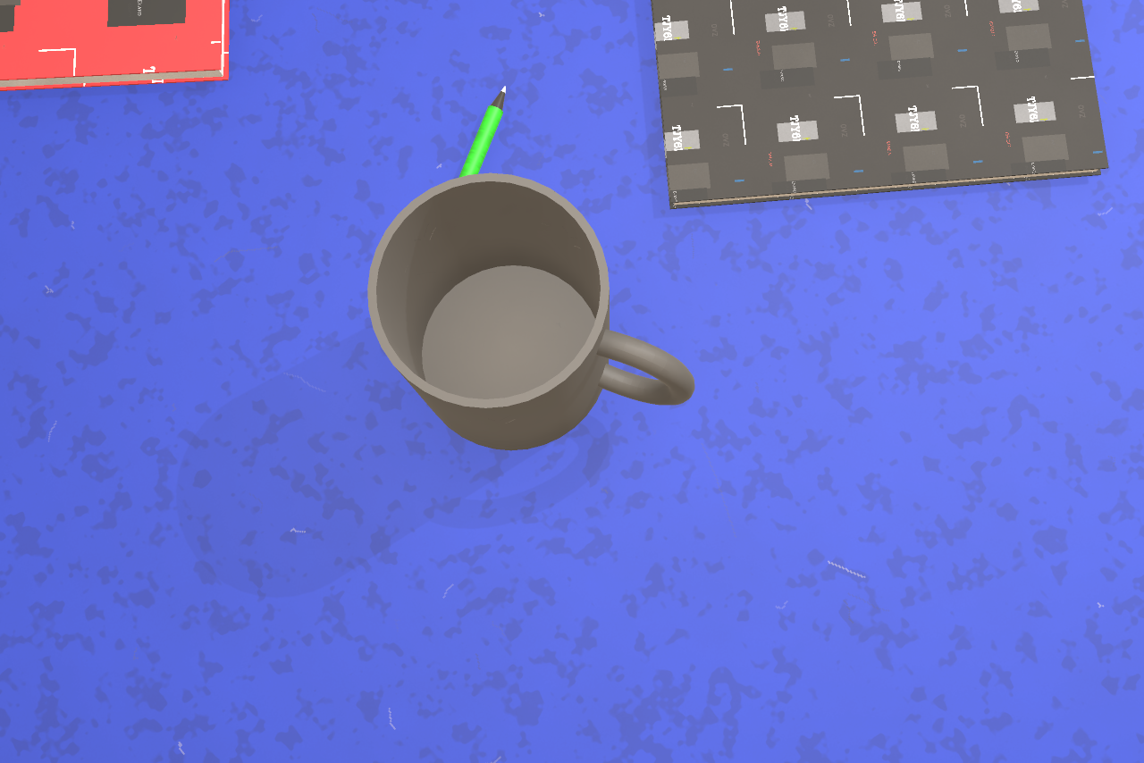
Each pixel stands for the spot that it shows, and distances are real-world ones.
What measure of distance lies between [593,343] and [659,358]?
0.095ft

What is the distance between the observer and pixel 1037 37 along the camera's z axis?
550 millimetres

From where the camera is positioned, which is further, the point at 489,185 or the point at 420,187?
the point at 420,187

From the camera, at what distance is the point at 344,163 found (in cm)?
55.9

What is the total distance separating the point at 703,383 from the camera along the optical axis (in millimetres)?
536

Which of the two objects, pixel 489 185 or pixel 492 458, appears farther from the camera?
pixel 492 458

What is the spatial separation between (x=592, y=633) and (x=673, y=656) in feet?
0.11

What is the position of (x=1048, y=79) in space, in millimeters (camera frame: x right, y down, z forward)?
(207, -131, 546)

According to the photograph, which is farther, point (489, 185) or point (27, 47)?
point (27, 47)

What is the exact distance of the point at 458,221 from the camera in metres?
0.47

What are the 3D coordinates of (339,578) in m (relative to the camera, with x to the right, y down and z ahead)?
(-0.097, 0.082, 0.525)

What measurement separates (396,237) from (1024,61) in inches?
11.58

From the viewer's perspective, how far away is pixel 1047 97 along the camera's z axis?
1.788 ft

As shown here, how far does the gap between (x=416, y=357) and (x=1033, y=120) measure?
28.4 centimetres

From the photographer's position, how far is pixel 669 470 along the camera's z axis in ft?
1.74

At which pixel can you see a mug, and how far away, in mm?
[507, 313], 540 mm

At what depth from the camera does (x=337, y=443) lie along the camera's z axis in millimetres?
536

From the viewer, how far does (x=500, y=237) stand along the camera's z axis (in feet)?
1.65
